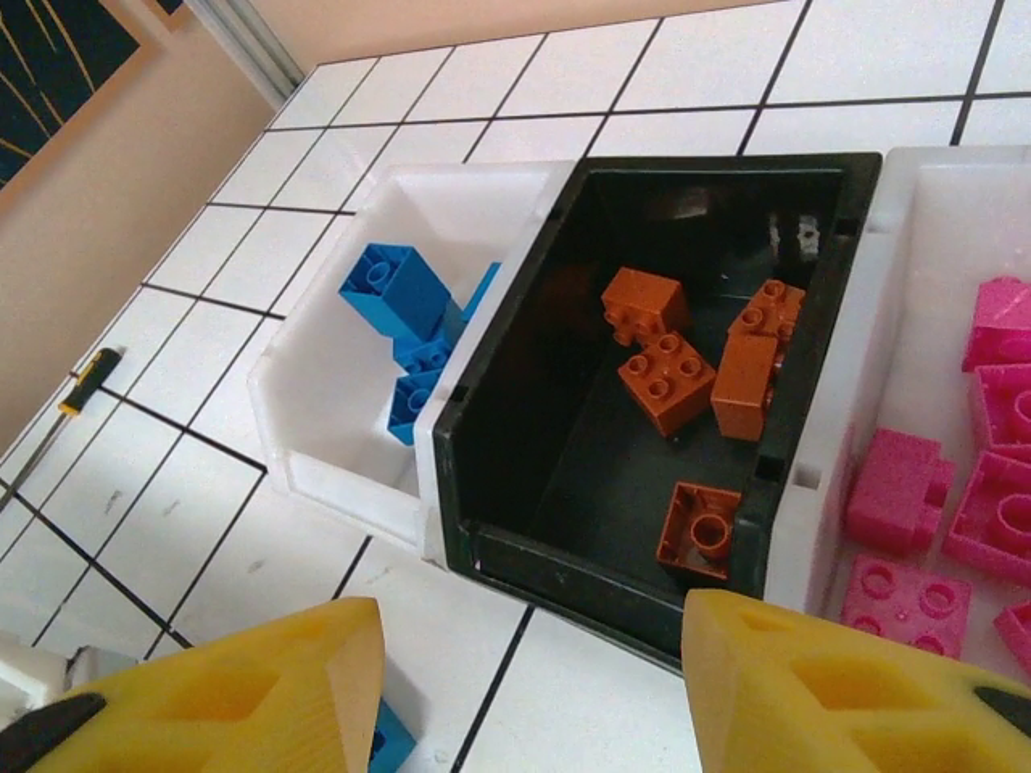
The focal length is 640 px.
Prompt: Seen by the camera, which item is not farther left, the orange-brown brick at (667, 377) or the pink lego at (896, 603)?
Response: The pink lego.

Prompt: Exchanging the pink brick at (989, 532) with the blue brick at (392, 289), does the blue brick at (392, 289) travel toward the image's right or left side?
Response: Right.

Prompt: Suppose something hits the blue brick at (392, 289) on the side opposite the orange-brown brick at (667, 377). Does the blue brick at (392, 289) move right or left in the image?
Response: Right.

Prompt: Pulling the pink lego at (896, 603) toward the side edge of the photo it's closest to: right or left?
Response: Right.

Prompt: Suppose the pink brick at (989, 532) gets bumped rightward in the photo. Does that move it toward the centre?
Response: No.

